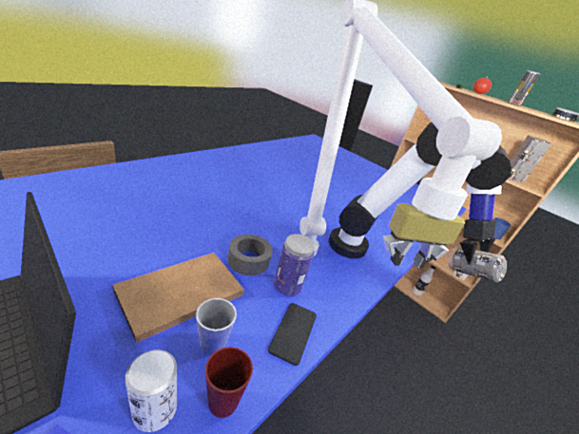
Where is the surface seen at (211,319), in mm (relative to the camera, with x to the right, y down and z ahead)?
(-157, 207, 594)

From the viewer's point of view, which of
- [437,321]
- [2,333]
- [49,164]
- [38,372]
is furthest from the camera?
[49,164]

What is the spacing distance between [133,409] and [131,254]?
41.4 centimetres

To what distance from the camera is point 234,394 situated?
0.432 meters

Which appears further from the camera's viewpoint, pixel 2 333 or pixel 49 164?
pixel 49 164

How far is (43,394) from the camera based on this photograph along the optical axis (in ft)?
1.493

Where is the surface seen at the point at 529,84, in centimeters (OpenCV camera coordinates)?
(99.8, -55.3, 124.1)

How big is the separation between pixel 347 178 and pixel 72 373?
1.238 m

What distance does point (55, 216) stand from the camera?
803 mm

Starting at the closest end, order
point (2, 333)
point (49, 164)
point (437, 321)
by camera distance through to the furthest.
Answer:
point (2, 333) < point (437, 321) < point (49, 164)

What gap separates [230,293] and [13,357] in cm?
37.8

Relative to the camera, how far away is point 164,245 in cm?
79.7

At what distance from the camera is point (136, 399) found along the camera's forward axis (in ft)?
1.298

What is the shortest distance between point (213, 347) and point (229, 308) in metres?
0.076

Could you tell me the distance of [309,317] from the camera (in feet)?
2.262

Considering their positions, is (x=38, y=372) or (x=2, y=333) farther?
(x=2, y=333)

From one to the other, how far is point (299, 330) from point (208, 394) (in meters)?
0.249

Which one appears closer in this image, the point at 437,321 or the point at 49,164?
the point at 437,321

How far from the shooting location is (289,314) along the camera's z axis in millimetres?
684

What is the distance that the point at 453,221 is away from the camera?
455 millimetres

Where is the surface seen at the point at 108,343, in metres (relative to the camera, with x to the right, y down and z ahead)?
(-0.338, 0.237, 0.552)

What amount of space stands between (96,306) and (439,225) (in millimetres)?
669

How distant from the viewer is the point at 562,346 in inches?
69.79
